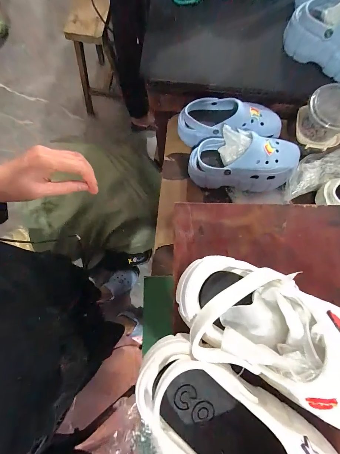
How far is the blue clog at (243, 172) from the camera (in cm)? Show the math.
Edge pixels: (189, 156), (298, 165)
Real size ≈ 25.8 cm
Size in the image = √((298 − 189)² + (165 − 156)²) = 109 px
Focal length ≈ 230 px
Depth = focal length × real size ÷ size in the image = 230 × 25.8 ÷ 109 = 54.4 cm
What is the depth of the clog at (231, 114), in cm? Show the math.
Edge pixels: (177, 129), (280, 118)
Real size ≈ 26.5 cm
Size in the image = √((280 − 177)² + (129 − 118)²) = 104 px
Depth = focal length × real size ÷ size in the image = 230 × 26.5 ÷ 104 = 58.6 cm
